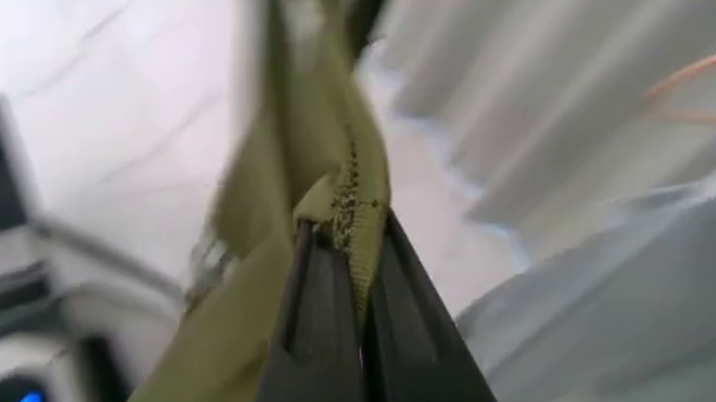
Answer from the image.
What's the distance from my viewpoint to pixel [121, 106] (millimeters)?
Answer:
1269 millimeters
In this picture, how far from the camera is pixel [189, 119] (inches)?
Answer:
52.2 inches
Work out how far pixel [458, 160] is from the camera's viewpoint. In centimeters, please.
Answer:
147.3 centimeters
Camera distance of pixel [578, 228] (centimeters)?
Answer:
122.5 centimeters
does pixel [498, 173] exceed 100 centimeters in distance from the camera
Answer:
yes
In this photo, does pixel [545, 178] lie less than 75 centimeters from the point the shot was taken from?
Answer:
no
